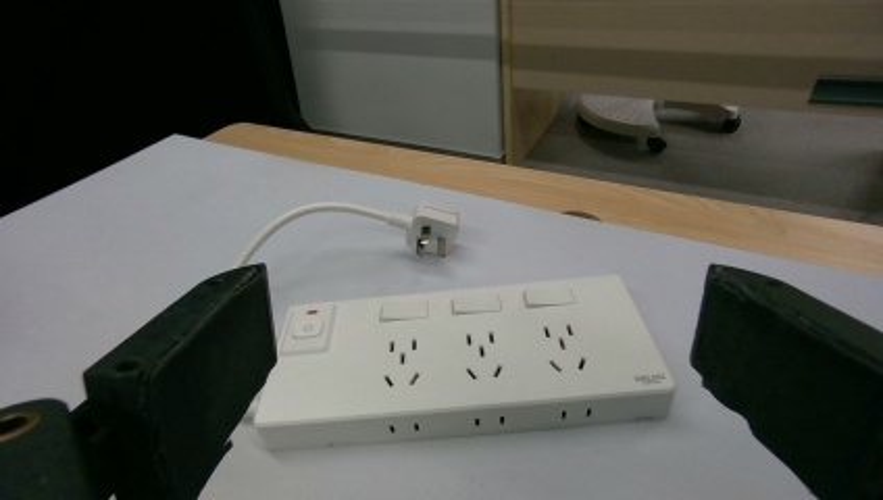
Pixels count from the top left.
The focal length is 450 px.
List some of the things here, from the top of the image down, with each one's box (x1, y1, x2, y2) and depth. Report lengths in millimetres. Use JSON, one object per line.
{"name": "white office chair base", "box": [577, 94, 741, 154], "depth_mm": 1753}
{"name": "white power plug", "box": [406, 202, 460, 258], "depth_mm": 339}
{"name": "white power strip", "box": [254, 275, 675, 450], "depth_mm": 242}

